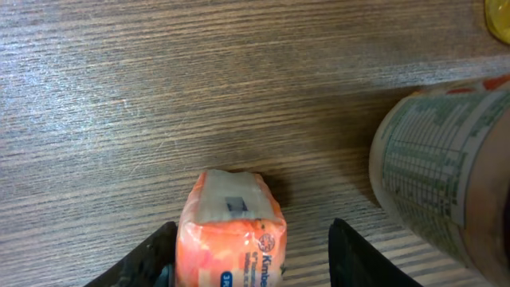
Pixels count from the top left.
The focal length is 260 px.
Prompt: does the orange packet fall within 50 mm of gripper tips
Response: yes

